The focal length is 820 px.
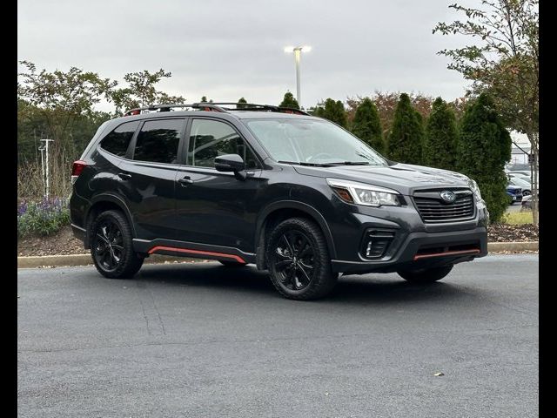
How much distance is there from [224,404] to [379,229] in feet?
11.1

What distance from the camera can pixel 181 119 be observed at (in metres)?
9.46

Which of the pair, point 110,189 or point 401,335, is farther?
point 110,189

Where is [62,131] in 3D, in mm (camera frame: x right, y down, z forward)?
(-9055, -3261, 34188)

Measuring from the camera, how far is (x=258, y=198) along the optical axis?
839cm

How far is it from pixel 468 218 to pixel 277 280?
2.02m

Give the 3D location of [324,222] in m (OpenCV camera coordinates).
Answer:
(0.44, 0.13, 7.84)

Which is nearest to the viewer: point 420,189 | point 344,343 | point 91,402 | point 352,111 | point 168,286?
point 91,402

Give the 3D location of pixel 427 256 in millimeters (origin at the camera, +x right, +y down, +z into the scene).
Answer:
(1420, 451, 7766)

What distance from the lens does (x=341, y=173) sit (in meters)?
7.96

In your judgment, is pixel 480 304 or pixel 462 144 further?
pixel 462 144

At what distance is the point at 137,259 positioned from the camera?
387 inches

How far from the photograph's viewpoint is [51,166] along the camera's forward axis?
714 inches

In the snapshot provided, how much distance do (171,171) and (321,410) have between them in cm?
520

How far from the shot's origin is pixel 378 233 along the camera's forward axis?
766 cm

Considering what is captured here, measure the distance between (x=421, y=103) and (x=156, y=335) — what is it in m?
47.4

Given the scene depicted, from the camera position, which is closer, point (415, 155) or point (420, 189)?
point (420, 189)

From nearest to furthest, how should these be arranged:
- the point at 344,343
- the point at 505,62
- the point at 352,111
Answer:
the point at 344,343
the point at 505,62
the point at 352,111

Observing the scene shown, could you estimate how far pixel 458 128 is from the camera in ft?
56.2

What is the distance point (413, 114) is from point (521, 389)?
503 inches

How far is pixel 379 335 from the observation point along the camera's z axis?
21.4 feet

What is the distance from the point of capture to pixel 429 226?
7711 mm

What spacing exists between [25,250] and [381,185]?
7194 mm
